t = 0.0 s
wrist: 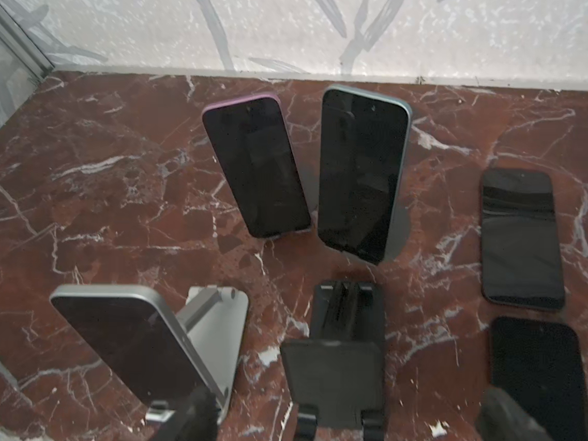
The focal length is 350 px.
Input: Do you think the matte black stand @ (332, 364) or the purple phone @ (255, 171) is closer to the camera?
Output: the matte black stand
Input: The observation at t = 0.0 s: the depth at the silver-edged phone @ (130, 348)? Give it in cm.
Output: 26.3 cm
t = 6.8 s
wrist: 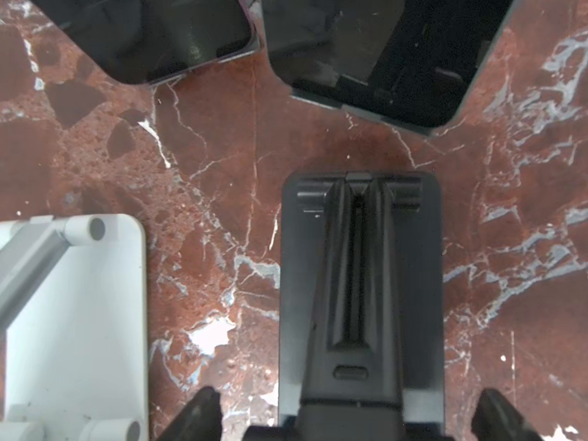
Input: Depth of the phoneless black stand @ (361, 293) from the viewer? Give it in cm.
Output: 10.4 cm
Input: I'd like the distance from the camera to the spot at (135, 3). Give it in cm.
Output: 14.4 cm
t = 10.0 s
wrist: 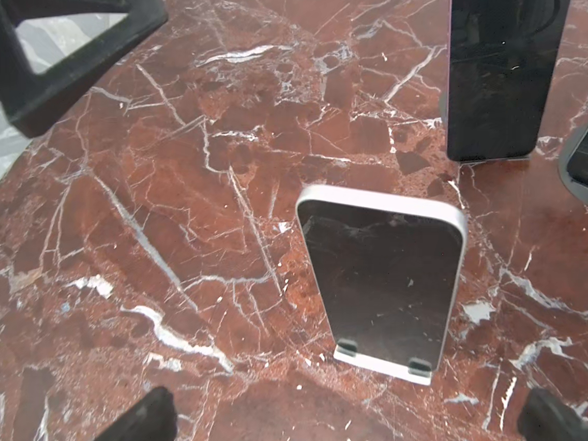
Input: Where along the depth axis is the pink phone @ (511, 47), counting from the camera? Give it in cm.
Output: 20.9 cm
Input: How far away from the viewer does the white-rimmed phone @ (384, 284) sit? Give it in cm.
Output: 16.7 cm
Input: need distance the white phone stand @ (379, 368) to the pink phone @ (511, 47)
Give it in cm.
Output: 22.3 cm
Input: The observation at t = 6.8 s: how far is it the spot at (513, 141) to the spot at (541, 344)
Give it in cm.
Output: 8.5 cm
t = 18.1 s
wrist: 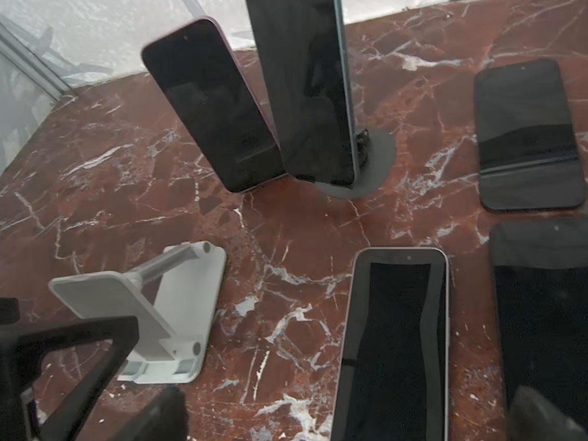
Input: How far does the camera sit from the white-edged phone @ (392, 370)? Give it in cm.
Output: 22.5 cm
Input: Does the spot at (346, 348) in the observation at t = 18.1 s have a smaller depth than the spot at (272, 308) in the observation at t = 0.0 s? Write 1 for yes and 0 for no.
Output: 1
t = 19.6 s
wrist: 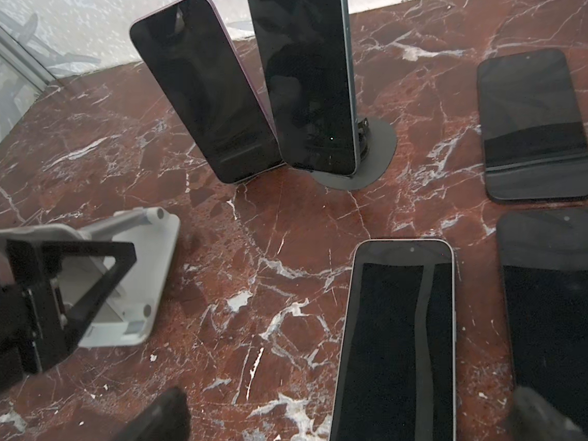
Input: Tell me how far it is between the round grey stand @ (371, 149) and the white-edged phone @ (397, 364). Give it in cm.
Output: 17.7 cm
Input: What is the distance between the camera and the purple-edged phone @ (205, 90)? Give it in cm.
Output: 30.9 cm
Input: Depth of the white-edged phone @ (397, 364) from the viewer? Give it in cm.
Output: 21.2 cm
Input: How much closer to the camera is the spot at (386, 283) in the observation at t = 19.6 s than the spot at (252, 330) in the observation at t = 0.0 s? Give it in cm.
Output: 12.0 cm
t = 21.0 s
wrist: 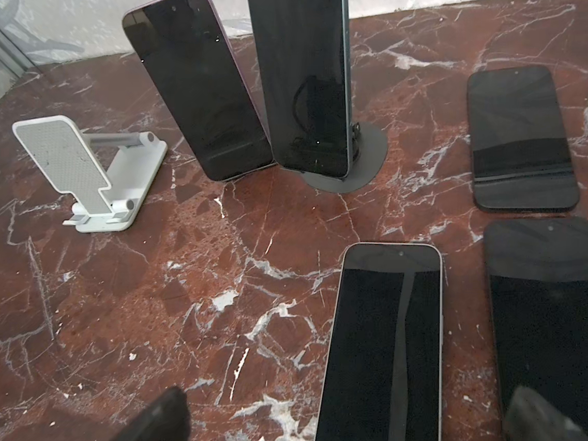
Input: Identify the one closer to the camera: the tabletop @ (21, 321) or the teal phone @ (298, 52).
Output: the teal phone
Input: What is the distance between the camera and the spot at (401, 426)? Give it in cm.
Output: 19.7 cm
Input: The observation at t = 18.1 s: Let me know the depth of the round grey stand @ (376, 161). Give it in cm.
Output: 32.3 cm
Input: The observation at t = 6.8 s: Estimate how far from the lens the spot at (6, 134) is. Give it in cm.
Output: 20.0 cm
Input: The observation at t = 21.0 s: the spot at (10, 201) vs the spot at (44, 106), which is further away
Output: the spot at (44, 106)
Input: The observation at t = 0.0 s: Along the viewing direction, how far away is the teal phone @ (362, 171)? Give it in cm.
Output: 27.8 cm
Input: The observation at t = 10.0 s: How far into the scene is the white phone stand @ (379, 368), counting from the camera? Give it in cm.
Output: 24.4 cm
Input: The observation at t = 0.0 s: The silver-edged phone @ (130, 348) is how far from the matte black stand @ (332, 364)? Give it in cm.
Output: 13.9 cm
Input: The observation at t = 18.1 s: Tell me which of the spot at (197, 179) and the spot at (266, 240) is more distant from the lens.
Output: the spot at (197, 179)
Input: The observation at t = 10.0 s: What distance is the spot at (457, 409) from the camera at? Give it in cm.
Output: 22.7 cm
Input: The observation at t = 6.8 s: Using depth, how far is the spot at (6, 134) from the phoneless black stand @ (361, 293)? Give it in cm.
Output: 20.1 cm
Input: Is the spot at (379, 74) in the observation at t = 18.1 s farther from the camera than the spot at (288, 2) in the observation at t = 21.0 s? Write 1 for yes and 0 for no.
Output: 1
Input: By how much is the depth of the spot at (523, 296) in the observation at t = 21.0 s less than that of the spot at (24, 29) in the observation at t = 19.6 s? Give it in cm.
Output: 48.3 cm
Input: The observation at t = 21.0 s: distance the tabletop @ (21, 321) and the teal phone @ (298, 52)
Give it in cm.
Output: 33.1 cm
